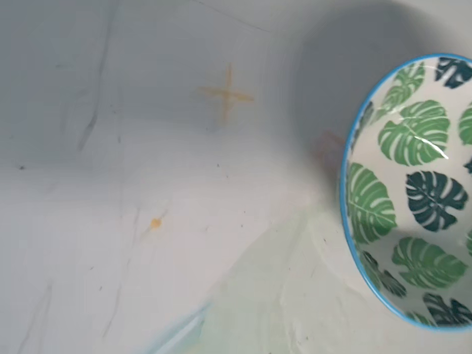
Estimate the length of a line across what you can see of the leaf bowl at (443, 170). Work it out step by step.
Real span ≈ 12.2 cm
Opposite edges: (439, 55), (449, 328)
Span in pixels = √((449 - 439)² + (328 - 55)²) = 273 px
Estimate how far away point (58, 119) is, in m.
0.16
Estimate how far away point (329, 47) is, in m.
0.21
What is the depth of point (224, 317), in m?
0.18
